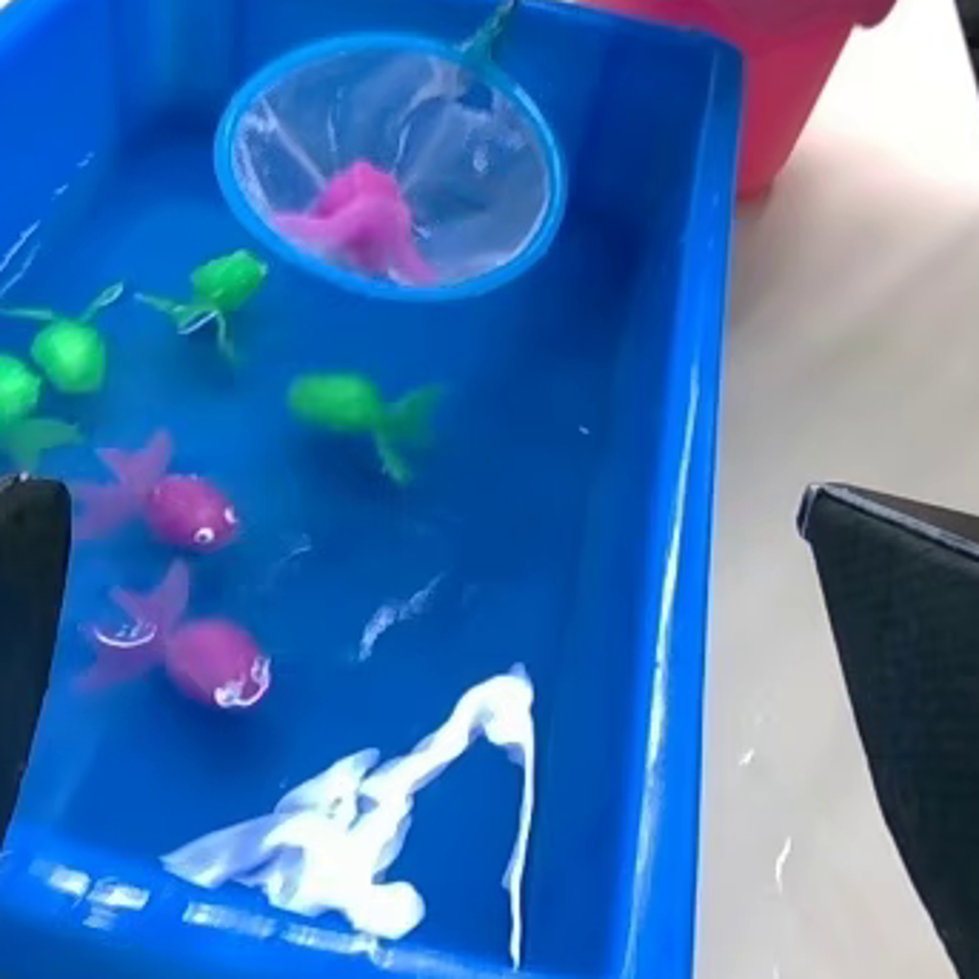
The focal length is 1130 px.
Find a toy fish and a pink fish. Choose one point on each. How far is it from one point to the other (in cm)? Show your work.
Toy fish: at (343, 403), depth ≈ 27.0 cm
Pink fish: at (192, 518), depth ≈ 24.7 cm
Offset across the image ≈ 4.1 cm
Depth offset = 27.0 - 24.7 = 2.3 cm
Straight-line distance = √(offset across the image² + depth offset²) = √(4.1² + 2.3²) = 4.7 cm
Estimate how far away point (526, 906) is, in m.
0.201
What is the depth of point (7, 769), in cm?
8.2
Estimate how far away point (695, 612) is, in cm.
17.9
